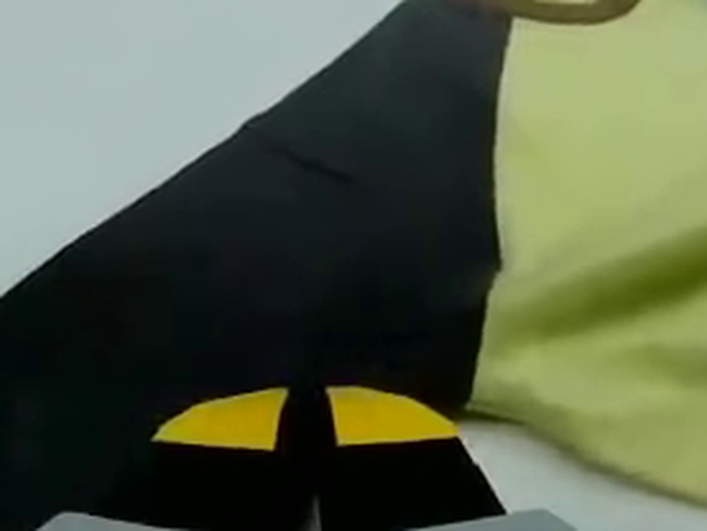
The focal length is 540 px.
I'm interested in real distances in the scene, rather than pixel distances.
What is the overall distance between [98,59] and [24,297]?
0.419 ft

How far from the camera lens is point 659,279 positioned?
142 mm

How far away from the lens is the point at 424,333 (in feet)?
0.457

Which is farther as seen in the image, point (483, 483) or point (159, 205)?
point (159, 205)

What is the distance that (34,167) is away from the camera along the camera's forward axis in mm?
179

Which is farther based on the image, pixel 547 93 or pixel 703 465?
pixel 547 93

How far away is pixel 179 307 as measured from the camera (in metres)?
0.143

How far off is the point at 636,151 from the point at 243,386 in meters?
0.157

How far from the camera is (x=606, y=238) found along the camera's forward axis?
153 mm

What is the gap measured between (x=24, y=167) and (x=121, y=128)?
4.2 centimetres

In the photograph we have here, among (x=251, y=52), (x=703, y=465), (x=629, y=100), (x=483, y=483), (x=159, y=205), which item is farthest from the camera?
(x=251, y=52)

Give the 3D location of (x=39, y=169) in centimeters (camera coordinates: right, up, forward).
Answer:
(-11.8, 3.2, 17.8)

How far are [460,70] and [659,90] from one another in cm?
9.2

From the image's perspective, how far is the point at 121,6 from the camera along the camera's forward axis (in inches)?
9.50

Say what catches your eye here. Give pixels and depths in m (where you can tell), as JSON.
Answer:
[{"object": "matte black sheet", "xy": [269, 251], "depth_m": 0.153}, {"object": "garment", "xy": [677, 225]}, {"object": "broad white table", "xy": [116, 24], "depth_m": 0.232}]

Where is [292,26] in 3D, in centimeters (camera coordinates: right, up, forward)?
(-2.7, 10.7, 22.7)

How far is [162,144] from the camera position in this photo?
0.185 m

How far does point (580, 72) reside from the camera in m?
0.205
